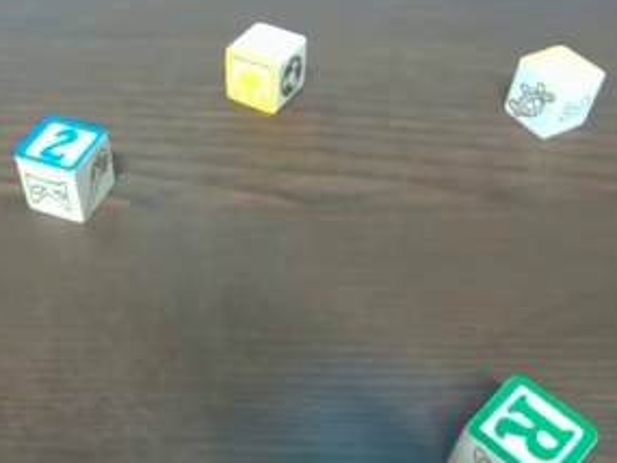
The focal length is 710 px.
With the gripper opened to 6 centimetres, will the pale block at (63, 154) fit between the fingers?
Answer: Yep.
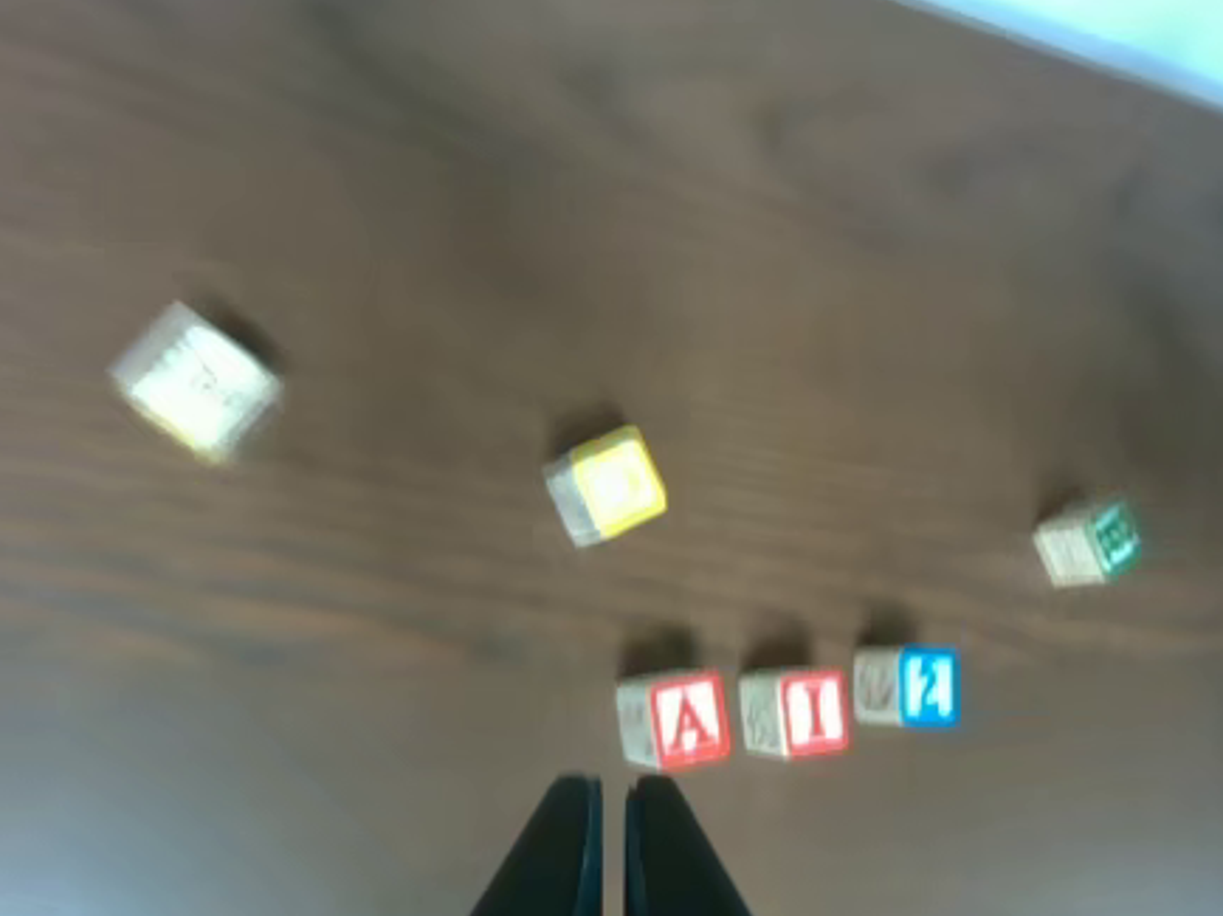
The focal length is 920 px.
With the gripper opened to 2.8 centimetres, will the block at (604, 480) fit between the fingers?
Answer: Nope.
